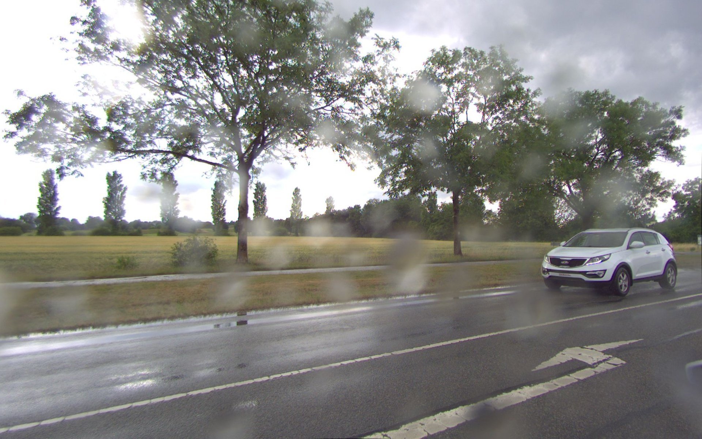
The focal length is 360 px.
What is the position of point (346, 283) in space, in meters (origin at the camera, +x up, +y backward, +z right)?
(-1.74, -10.63, -0.21)

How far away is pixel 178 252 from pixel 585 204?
29.2 meters

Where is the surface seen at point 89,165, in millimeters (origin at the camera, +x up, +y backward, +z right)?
(2161, -14206, -10413)

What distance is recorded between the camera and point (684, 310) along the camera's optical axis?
6.69m

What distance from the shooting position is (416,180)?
1898 centimetres

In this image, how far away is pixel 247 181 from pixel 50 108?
9.36 metres

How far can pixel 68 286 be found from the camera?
9360 mm

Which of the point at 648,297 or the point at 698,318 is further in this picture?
the point at 648,297

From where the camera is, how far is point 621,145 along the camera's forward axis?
23.7 metres

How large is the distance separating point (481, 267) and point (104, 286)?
43.2 feet

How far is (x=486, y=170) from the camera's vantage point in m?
17.0

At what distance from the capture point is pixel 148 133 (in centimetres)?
1291

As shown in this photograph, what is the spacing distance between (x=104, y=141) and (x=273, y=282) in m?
7.51

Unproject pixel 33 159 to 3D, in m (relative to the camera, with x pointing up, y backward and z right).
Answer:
(1.90, -11.41, -10.16)

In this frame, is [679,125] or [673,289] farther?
[679,125]

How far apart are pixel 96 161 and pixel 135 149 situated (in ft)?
4.01

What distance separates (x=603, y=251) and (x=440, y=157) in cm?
1114

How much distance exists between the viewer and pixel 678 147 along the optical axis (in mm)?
23903

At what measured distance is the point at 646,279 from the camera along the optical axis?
9.53 metres

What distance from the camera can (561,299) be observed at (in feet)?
31.6

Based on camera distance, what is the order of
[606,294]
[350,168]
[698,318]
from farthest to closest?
[350,168] > [606,294] > [698,318]

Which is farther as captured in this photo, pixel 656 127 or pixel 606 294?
pixel 656 127

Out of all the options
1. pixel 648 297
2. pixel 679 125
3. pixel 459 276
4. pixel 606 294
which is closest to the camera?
pixel 648 297
